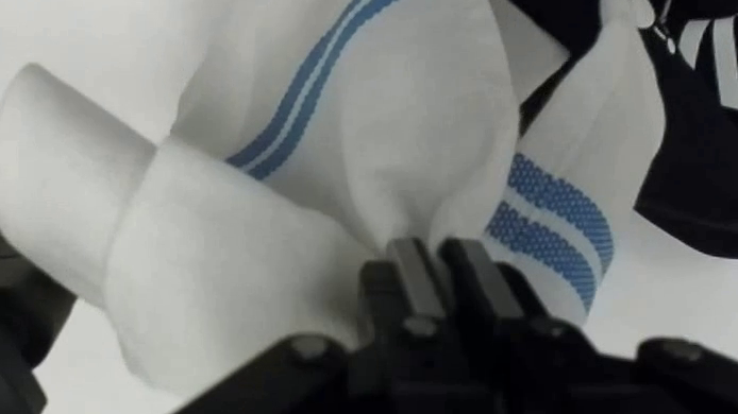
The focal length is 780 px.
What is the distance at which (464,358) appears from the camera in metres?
0.12

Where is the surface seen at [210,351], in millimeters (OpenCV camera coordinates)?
(-35, 32, 168)

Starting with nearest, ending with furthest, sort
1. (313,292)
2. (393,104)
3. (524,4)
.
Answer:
(313,292) < (393,104) < (524,4)

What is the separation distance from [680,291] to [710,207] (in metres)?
0.09

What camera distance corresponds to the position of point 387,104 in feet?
0.65

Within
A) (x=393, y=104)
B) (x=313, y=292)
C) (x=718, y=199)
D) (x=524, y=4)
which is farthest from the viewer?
(x=718, y=199)

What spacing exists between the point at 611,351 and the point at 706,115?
16.7cm

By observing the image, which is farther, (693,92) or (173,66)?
(173,66)

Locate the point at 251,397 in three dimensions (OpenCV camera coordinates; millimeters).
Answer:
(-17, 27, 108)

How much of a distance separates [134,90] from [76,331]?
0.14 meters

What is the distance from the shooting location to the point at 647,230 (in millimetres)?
452

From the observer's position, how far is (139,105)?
40.3cm

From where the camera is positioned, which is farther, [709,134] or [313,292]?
[709,134]

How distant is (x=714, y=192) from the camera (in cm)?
38.3

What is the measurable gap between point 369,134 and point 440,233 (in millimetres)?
36

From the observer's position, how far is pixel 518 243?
18.8cm

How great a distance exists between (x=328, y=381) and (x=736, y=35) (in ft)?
1.04

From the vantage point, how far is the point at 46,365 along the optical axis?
43.8 cm

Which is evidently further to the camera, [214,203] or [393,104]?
[393,104]

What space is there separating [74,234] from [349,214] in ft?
0.21

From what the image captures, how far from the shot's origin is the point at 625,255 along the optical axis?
0.46 m

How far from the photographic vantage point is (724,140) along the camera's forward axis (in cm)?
36.7

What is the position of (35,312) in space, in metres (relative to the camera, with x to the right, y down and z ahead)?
(-0.090, 0.028, 0.202)
